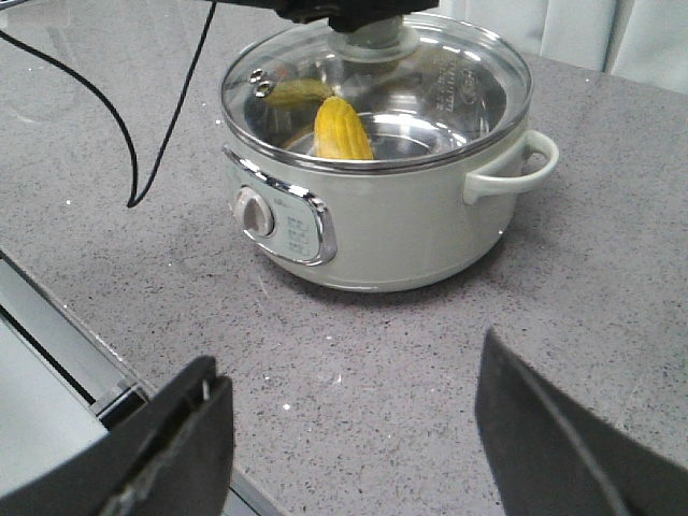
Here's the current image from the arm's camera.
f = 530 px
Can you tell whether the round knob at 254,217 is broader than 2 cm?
Yes
